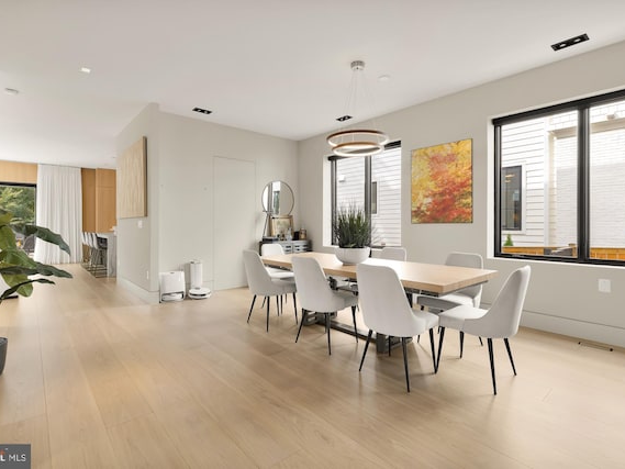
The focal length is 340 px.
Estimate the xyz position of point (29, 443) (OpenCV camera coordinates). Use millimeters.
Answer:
(-1435, 1055, 1713)

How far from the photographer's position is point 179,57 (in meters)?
3.39

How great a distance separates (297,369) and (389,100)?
3651 mm

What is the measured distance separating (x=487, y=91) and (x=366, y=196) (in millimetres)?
2289

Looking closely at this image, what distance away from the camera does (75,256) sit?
9.43m

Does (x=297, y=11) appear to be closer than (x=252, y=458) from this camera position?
No

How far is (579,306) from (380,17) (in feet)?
10.8

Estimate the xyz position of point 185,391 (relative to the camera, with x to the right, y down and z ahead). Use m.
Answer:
(-0.85, 1.04, 2.26)

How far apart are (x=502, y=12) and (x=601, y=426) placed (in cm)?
289

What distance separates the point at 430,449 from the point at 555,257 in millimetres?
2991

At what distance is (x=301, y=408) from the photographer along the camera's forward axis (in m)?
2.07

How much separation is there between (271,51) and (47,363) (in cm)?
332

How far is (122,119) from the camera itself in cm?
542

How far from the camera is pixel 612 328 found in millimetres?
3232

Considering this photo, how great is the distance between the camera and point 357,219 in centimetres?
331

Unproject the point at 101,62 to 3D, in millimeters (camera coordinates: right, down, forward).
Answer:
(-2147, -1754, 3457)

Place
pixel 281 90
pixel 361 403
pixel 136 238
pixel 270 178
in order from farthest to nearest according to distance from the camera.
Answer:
pixel 270 178 > pixel 136 238 > pixel 281 90 > pixel 361 403

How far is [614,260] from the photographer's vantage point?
3345mm

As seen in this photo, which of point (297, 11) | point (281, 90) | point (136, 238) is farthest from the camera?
point (136, 238)

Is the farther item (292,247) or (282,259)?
(292,247)

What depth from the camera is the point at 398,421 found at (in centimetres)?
194

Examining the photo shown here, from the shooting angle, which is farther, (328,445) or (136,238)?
(136,238)

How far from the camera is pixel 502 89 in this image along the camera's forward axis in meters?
3.96
